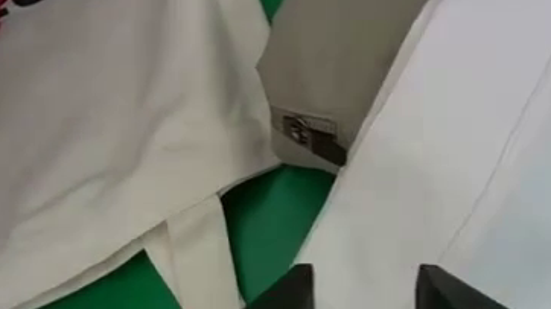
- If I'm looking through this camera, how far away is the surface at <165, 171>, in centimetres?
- The surface at <165, 171> sits about 21.6 cm away.
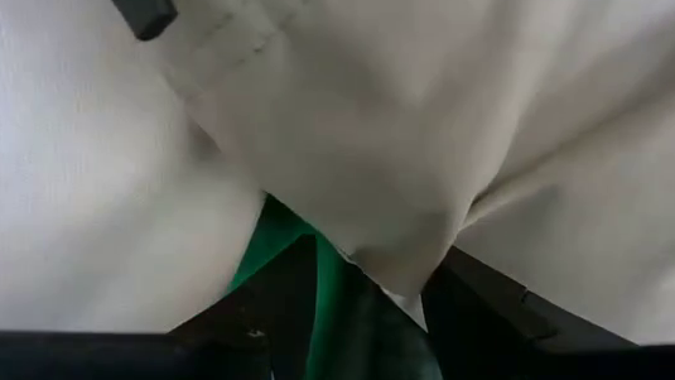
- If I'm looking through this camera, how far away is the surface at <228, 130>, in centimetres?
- The surface at <228, 130> sits about 9.9 cm away.
